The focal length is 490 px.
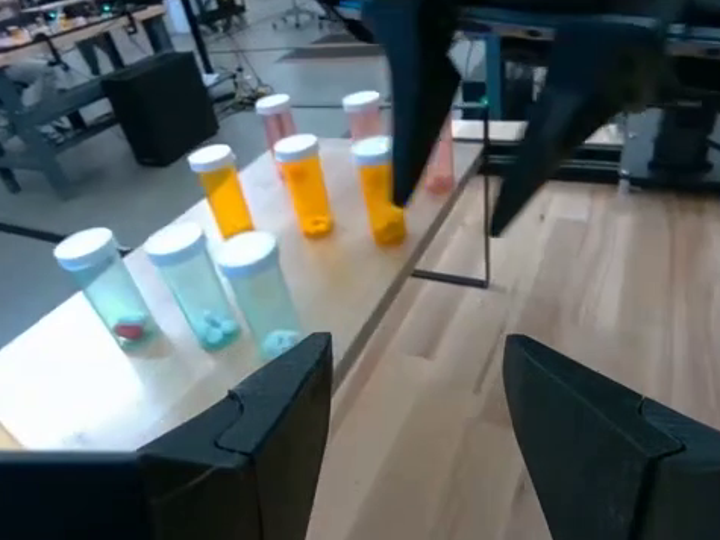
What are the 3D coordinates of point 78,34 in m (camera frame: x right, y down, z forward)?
(-1.761, -1.474, 3.130)

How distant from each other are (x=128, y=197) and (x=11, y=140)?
116.4cm

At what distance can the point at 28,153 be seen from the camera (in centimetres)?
321.6

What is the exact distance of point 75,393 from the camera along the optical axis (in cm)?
24.4

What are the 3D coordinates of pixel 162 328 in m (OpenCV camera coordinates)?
(-0.108, 0.032, 0.275)

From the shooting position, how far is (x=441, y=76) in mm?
202

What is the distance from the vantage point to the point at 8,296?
228.7 centimetres

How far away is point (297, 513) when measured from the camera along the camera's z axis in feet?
0.252

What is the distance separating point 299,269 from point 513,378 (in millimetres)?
212

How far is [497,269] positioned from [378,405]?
0.197 metres

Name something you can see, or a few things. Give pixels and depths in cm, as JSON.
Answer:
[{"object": "medicine bottles", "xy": [297, 187], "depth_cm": 30.7}]

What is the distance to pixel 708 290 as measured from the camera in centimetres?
41.5

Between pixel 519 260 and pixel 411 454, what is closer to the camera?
pixel 411 454

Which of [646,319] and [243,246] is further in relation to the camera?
[646,319]

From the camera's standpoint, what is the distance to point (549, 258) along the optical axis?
491 millimetres

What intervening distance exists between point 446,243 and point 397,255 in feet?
0.877

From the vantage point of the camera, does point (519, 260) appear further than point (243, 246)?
Yes

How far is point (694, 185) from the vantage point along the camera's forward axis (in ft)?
1.712
